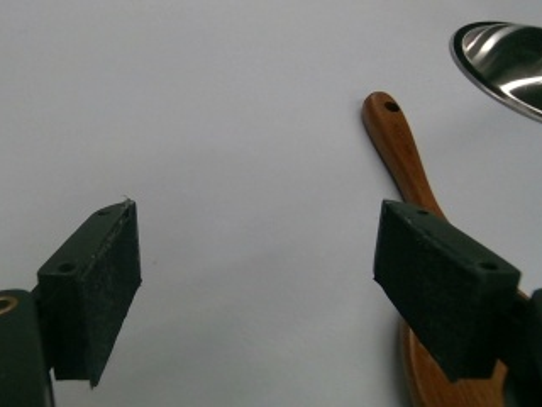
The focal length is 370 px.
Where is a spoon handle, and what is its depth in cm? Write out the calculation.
Location: (383, 117)
Edges: (387, 166), (417, 151)
Apparent size = sqrt((417 - 387)^2 + (166 - 151)^2) = 34 px
Real size: about 1.8 cm
Depth = focal length * real size / apparent size = 370 * 1.8 / 34 = 19.6 cm
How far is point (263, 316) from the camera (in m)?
0.148
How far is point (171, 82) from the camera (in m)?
0.232
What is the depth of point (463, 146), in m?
0.223
